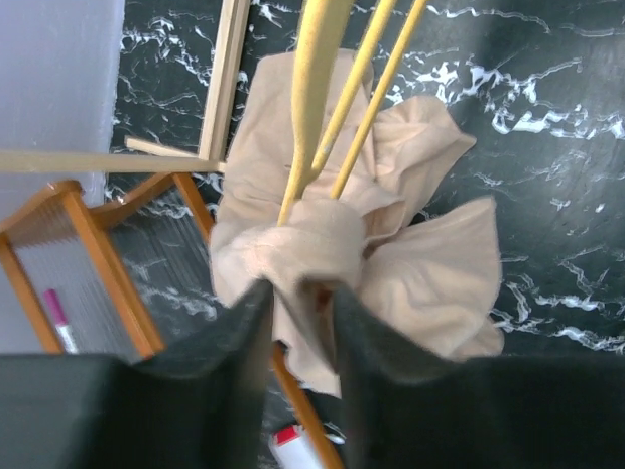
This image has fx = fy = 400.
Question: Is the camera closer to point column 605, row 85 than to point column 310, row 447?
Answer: yes

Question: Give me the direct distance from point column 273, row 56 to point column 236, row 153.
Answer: about 12.0 cm

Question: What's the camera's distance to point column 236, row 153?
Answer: about 45.4 cm

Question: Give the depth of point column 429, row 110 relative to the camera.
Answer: about 40.4 cm

